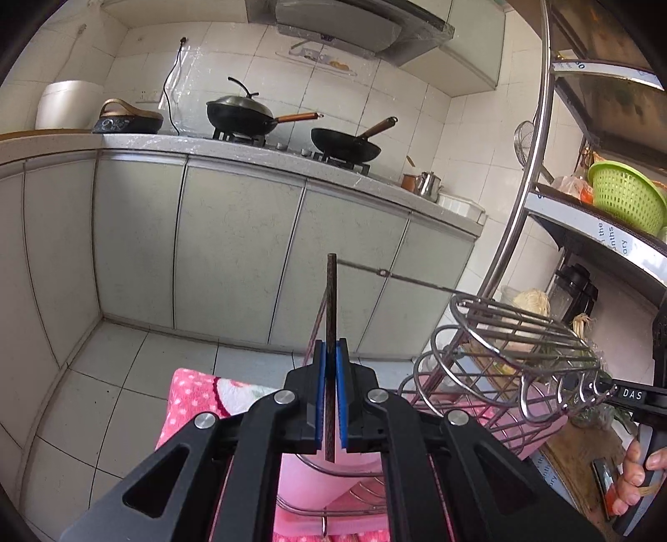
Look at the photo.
Q: Which is further into the scene, pixel (414, 144) or pixel (172, 425)?
A: Pixel (414, 144), by depth.
Q: Out of pixel (345, 389) and pixel (380, 322), which one is the farther away?
A: Pixel (380, 322) is the farther one.
Q: Estimate the camera's range to pixel (126, 268).
A: 28.8 inches.
Q: Camera-to-pixel (350, 344) range?
A: 43.9 inches.
